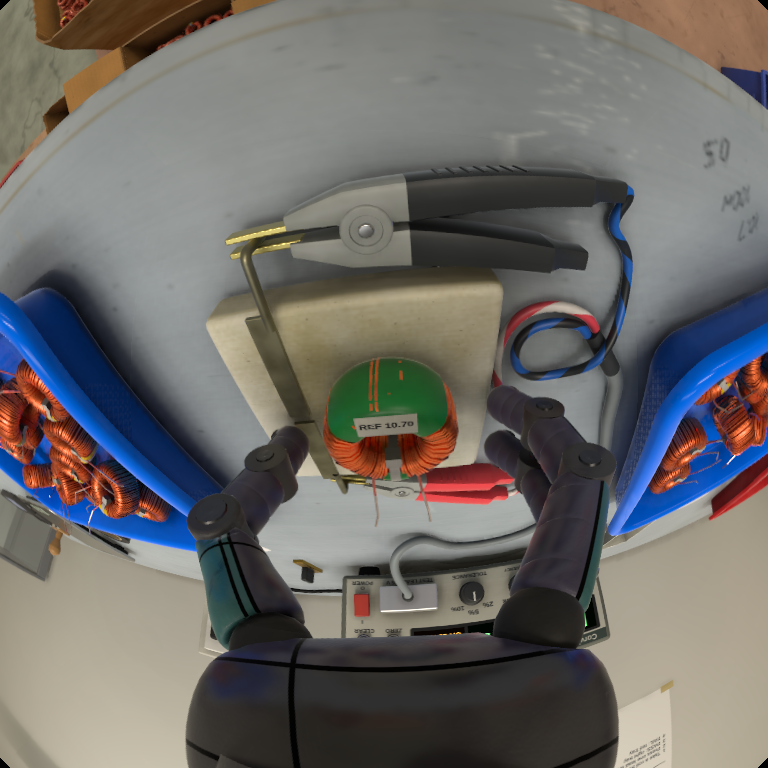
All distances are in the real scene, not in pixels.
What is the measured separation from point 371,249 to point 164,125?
6.3 centimetres

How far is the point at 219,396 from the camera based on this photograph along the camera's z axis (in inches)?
4.51

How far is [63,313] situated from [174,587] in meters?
0.764

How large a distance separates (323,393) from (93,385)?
8.8cm

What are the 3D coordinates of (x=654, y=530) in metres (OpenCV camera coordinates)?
(0.464, 0.251, 0.376)

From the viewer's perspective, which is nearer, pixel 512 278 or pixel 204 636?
pixel 512 278

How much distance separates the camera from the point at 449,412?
0.078m

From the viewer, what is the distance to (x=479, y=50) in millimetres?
40

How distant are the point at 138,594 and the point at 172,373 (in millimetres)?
827

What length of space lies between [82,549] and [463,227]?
3.838 feet

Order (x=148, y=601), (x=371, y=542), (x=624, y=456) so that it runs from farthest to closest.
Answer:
(x=148, y=601)
(x=371, y=542)
(x=624, y=456)

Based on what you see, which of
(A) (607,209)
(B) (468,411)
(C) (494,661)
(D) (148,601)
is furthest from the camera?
(D) (148,601)

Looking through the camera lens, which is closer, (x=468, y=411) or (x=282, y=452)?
(x=282, y=452)

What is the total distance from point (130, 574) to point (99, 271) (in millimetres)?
886

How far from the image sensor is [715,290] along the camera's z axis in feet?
0.251

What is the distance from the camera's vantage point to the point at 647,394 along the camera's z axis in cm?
10.8

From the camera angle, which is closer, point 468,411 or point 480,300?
point 480,300

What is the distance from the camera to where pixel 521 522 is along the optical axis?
22.5 centimetres

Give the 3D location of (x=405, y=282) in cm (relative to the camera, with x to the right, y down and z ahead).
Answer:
(0.5, -2.4, 7.4)

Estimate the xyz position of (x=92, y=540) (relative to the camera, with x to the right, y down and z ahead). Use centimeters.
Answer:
(-49.4, 26.5, 34.1)

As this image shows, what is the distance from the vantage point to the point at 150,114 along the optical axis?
0.044 metres

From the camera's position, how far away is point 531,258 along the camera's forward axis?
65 mm

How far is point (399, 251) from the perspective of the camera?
65 millimetres
